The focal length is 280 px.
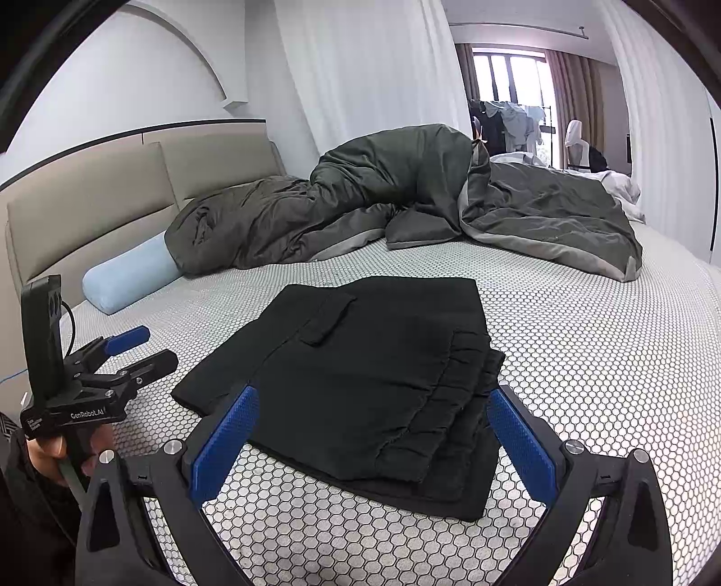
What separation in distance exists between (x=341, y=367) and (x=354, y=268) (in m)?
0.414

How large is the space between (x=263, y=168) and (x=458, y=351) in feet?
7.806

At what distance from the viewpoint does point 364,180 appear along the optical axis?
844mm

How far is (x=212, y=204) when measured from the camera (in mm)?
991

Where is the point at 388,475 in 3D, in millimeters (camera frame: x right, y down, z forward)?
(11, 107, 153)

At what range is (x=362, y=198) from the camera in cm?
85.1

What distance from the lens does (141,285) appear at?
0.740 meters

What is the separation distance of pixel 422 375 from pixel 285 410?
12.2 cm

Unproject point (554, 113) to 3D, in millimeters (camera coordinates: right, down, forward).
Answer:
(2672, -2816, 2562)

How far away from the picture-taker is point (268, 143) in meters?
2.089

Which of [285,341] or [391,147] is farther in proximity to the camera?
[391,147]

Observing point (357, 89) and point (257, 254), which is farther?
point (357, 89)

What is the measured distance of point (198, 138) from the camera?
1400mm

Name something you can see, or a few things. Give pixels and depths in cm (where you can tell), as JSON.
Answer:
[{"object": "light blue bolster pillow", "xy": [131, 275]}, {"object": "beige headboard", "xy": [90, 212]}, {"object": "pants", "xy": [370, 379], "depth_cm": 23.7}]

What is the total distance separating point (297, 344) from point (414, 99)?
78.60 inches

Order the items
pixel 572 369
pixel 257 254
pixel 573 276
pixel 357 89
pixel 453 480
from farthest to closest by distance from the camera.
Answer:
pixel 357 89
pixel 257 254
pixel 573 276
pixel 572 369
pixel 453 480

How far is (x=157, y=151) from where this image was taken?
1106 millimetres

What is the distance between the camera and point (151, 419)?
23.2 centimetres
